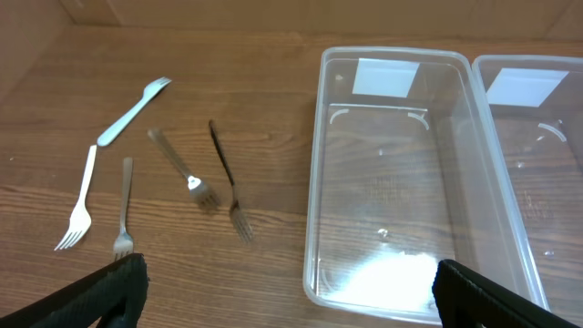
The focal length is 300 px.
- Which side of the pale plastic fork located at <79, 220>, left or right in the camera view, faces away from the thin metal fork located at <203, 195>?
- Left.
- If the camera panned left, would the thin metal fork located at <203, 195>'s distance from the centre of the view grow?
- No.
